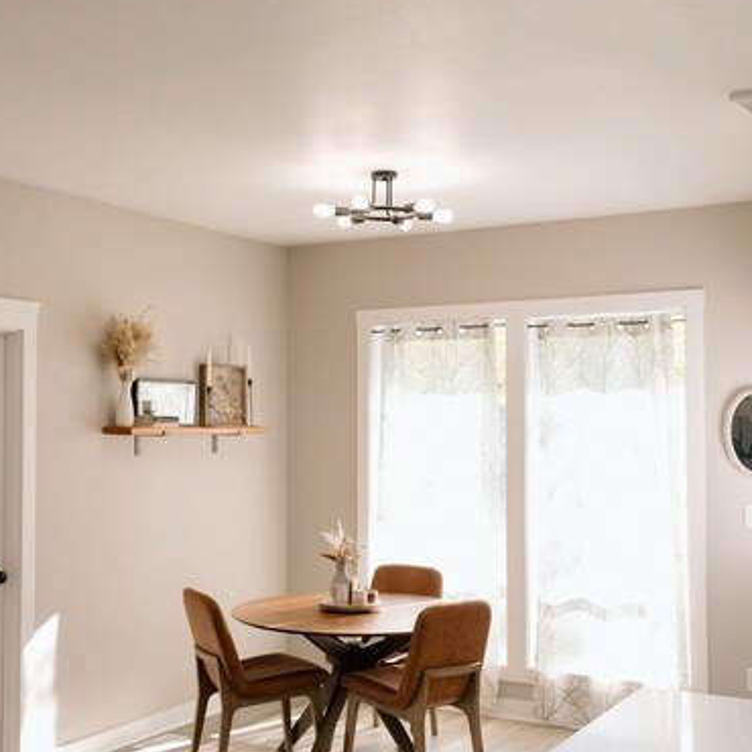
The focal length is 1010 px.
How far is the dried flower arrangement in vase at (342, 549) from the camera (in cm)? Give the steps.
Opposite edges: (331, 529), (354, 583)
Real span ≈ 28.1 cm
Span in pixels = √((354 − 331)² + (583 − 529)²) = 59 px
Distance = focal length × real span / span in pixels = 1010 × 28.1 / 59 = 481.0 cm
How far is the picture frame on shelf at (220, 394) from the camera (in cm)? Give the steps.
Opposite edges: (223, 362), (223, 427)
Real span ≈ 37.4 cm
Span in pixels = 427 − 362 = 65 px
Distance = focal length × real span / span in pixels = 1010 × 37.4 / 65 = 581.1 cm
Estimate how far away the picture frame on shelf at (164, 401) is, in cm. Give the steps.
Opposite edges: (131, 401), (197, 401)
Real span ≈ 34.9 cm
Span in pixels = 197 − 131 = 66 px
Distance = focal length × real span / span in pixels = 1010 × 34.9 / 66 = 534.1 cm
